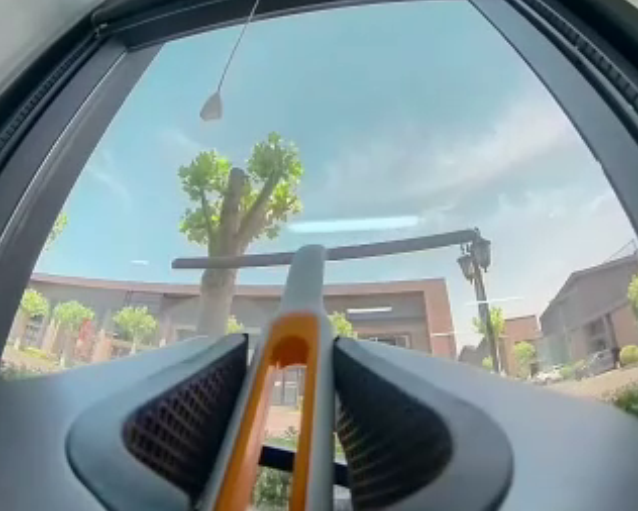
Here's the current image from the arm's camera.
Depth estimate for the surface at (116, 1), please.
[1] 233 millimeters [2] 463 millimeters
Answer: [2] 463 millimeters
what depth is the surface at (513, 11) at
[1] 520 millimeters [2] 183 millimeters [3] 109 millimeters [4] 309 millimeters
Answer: [4] 309 millimeters
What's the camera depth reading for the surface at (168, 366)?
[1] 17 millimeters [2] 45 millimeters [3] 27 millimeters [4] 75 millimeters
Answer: [4] 75 millimeters
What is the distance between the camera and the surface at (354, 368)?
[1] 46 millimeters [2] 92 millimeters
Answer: [2] 92 millimeters
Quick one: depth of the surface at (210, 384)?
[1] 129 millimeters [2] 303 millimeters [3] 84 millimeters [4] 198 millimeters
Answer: [3] 84 millimeters
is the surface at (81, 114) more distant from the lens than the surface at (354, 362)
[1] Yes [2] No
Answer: [1] Yes
